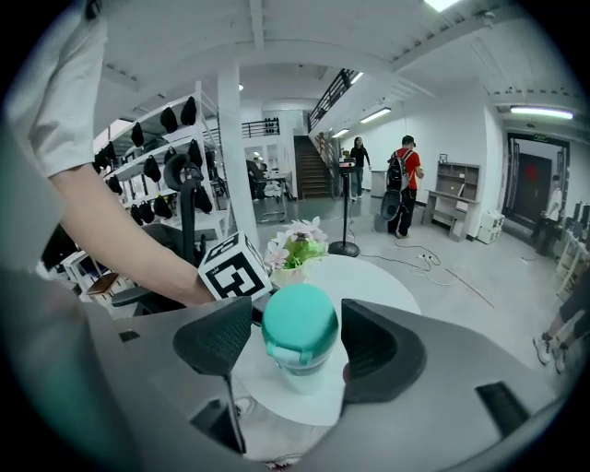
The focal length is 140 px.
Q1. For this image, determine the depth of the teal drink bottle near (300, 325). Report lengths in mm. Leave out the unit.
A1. 83

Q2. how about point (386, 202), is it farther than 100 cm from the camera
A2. yep

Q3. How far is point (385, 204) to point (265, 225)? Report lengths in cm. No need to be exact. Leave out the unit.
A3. 197

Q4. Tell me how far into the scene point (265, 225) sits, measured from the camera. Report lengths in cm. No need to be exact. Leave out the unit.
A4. 211

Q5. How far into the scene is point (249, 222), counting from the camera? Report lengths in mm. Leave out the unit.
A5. 1942

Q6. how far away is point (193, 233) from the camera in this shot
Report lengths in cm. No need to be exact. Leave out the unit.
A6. 55

